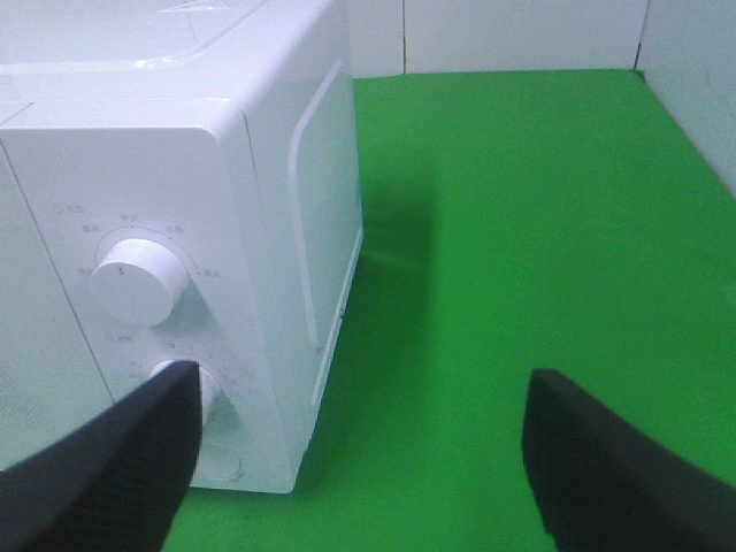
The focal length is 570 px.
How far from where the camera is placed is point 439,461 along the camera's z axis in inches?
14.95

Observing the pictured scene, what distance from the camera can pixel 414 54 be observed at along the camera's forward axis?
92.0cm

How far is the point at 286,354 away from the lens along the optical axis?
318 mm

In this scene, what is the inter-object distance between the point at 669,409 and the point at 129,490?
41.3 centimetres

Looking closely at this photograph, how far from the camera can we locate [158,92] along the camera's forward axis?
0.250 metres

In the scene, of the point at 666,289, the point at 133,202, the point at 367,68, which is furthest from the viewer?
the point at 367,68

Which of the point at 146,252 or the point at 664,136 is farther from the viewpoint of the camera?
the point at 664,136

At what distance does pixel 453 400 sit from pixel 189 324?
0.220 m

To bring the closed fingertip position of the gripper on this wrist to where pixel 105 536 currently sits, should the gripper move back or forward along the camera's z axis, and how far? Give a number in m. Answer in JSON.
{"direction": "back", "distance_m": 0.045}

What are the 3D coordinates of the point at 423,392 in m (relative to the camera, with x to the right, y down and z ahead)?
(0.041, 0.103, 0.428)

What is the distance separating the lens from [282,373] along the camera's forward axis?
30.9cm

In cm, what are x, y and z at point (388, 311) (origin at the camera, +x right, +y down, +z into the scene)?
(1.7, 4.9, 50.3)

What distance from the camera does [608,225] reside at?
1.937 ft

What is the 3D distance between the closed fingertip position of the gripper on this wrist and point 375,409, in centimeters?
30.7

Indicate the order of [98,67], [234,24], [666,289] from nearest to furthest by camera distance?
[98,67]
[234,24]
[666,289]

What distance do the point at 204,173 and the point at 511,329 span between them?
1.061 ft

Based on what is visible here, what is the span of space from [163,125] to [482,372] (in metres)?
0.310

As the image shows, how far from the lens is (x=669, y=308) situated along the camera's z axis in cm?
49.0

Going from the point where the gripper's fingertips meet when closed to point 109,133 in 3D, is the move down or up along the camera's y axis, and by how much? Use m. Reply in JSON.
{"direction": "up", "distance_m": 0.078}

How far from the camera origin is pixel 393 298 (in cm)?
51.7

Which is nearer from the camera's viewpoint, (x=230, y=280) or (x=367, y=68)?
(x=230, y=280)

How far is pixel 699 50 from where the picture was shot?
2.255 feet

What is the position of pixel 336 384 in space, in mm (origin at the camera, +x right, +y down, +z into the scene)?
(-24, 99, 438)

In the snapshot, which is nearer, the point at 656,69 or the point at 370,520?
the point at 370,520

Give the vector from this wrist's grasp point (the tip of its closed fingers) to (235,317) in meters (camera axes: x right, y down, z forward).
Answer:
(-0.062, -0.002, 0.149)

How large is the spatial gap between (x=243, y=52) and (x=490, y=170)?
0.456 meters

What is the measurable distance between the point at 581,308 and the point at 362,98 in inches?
21.89
